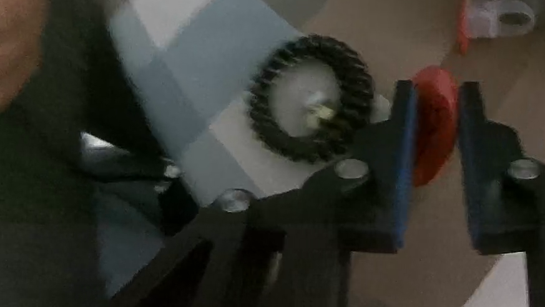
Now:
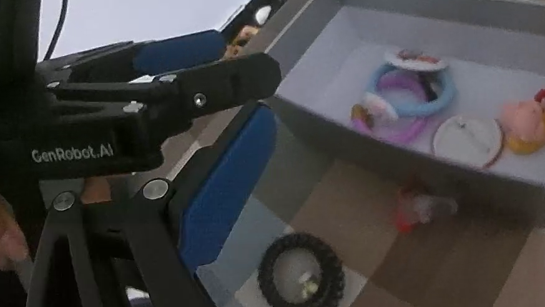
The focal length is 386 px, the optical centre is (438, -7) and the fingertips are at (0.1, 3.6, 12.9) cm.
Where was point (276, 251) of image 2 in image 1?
[281, 59]
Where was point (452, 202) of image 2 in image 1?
[531, 15]
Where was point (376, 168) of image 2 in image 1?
out of view
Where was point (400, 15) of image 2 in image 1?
out of view
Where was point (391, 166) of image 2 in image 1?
out of view
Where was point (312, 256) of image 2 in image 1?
[329, 72]
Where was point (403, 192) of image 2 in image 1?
out of view
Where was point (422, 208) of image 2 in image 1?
[493, 16]
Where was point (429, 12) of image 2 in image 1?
out of view
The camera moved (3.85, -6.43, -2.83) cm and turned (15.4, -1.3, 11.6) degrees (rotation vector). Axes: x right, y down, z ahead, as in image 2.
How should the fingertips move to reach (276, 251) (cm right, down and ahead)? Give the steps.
In image 1: (281, 59)
Lens distortion: too large to triangulate
Depth: about 16.7 cm
Right of the camera: about -9.1 cm
Down from the camera: about 14.5 cm
From the fingertips = (right, down, depth) - fingertips = (-9.1, 14.5, 16.7) - (0.1, 3.6, 12.9) = (-9.2, 10.9, 3.8) cm
Is that point where the fingertips would close? no
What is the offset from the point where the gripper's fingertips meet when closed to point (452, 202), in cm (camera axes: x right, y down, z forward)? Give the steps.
In image 1: (531, 15)
Lens distortion: large, but it has little effect on this depth
With the camera's turn undone = (531, 15) rotated by (-15.4, 1.3, -11.6) degrees = (558, 101)
Shift in x = 558 - 452 = 106 px
Pixels from centre = 558 - 438 = 120 px
Depth = (focal length * move right - pixels from centre * move ahead) / shift = (386 * 3.85 - 120 * (-2.83)) / 106 = (1486.1 - (-339.6)) / 106 = 1825.7 / 106 = 17.2 cm
Right of the camera: about 0.7 cm
Down from the camera: about 10.4 cm
From the fingertips = (right, down, depth) - fingertips = (0.7, 10.4, 17.2) - (0.1, 3.6, 12.9) = (0.6, 6.8, 4.3) cm
Is that point where the fingertips would close? no
